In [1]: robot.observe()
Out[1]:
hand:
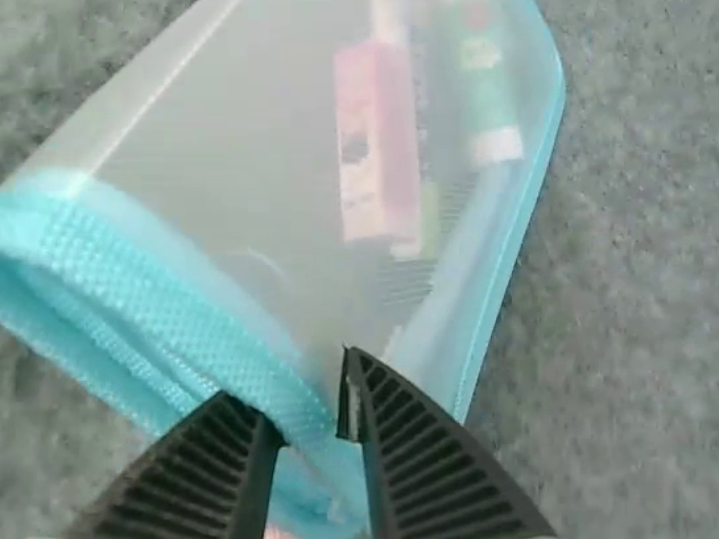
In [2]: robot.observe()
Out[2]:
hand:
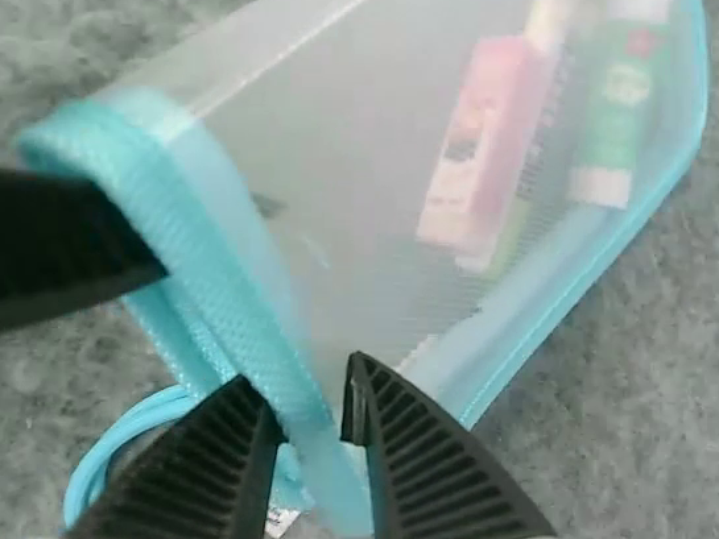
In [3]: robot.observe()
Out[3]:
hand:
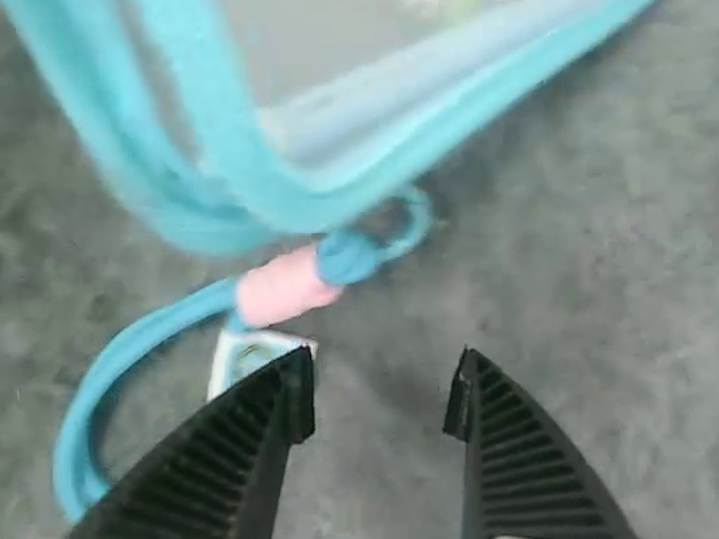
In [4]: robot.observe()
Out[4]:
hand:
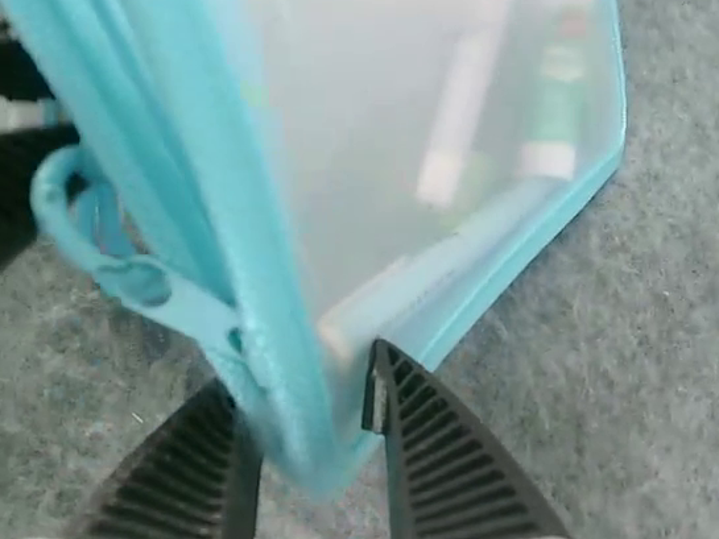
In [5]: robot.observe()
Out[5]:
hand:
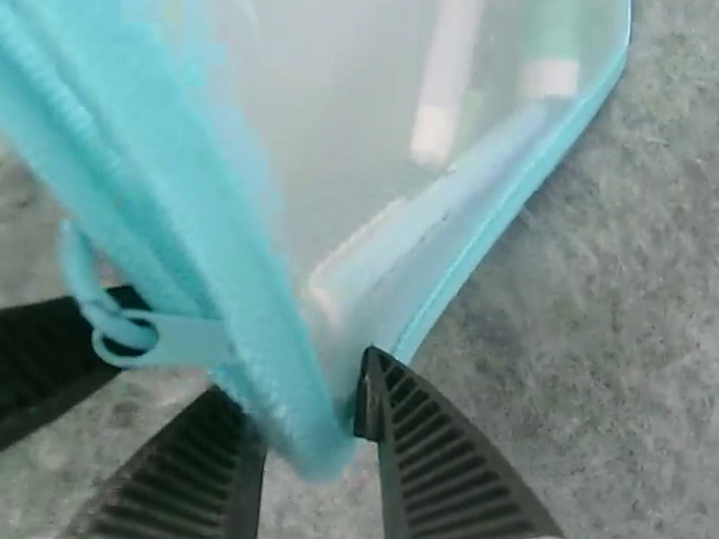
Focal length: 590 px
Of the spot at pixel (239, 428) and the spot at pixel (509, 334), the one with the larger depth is the spot at pixel (509, 334).
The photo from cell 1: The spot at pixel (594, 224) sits 0.26 m from the camera.
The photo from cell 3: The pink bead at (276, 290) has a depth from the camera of 0.17 m.
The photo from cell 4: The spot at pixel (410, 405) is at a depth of 0.11 m.
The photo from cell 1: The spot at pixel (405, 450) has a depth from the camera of 0.10 m.
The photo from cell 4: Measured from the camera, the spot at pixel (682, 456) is 0.22 m away.
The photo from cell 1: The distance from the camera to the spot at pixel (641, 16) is 0.30 m.
